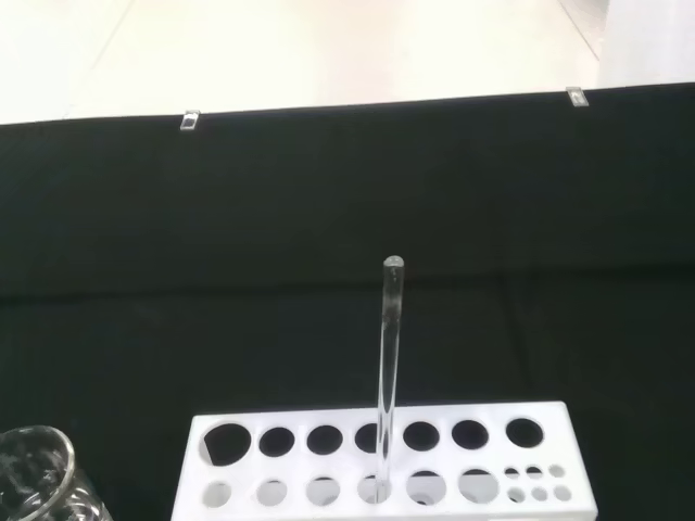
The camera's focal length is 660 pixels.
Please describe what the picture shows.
The picture shows a clear glass rod standing upright in a white rack with round holes, beside a partly visible glass vessel, on a dark cloth with a bright, pale surface beyond it.
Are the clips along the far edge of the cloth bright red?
No, they are clear or silvery.
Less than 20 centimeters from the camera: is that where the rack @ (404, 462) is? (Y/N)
N
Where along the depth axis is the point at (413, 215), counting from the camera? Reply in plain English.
The point at (413, 215) sits about 68.8 centimeters away.
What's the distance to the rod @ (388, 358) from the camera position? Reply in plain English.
Approximately 30.6 centimeters.
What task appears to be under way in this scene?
A laboratory glassware handling task appears to be under way, possibly placing or removing a glass rod.
